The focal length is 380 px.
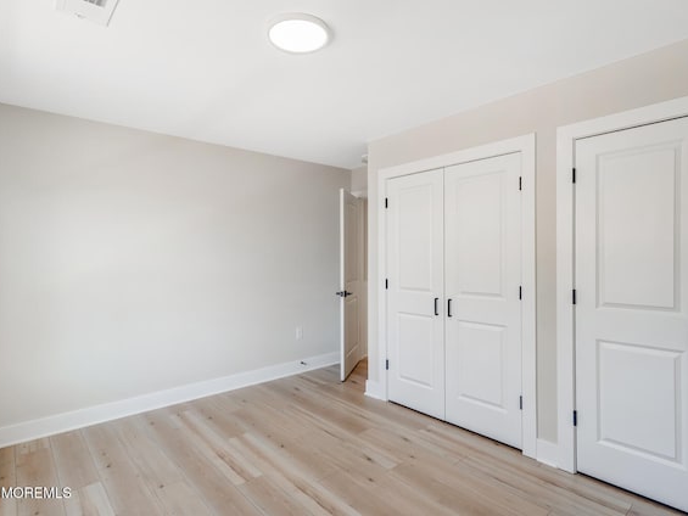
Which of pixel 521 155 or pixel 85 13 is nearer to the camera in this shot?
pixel 85 13

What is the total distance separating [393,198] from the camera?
11.3 ft

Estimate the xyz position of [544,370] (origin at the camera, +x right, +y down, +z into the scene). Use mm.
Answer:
(1320, 741, 2499)

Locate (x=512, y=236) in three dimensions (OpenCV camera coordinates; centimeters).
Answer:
(118, -15, 267)

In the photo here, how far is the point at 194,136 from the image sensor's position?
3.55 m

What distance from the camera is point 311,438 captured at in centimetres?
282

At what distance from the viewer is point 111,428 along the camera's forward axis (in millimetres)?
2973

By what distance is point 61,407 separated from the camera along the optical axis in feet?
9.63

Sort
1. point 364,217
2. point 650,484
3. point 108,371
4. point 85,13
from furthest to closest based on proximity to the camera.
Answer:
point 364,217 > point 108,371 > point 650,484 > point 85,13

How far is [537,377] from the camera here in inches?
99.5

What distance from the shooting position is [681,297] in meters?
2.00

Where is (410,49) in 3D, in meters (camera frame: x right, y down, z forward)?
(0.36, -1.14, 2.07)

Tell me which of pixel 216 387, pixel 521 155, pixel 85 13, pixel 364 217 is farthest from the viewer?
pixel 364 217

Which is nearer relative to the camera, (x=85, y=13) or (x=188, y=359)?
(x=85, y=13)

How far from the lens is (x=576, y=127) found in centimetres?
235

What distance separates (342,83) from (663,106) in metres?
1.80

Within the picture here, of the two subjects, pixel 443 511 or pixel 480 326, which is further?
pixel 480 326

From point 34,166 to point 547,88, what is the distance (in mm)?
3703

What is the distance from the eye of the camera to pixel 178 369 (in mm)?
3545

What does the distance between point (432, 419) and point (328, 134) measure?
265 cm

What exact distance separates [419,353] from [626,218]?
70.8 inches

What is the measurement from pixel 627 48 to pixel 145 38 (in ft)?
8.42

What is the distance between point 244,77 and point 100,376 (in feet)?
8.64
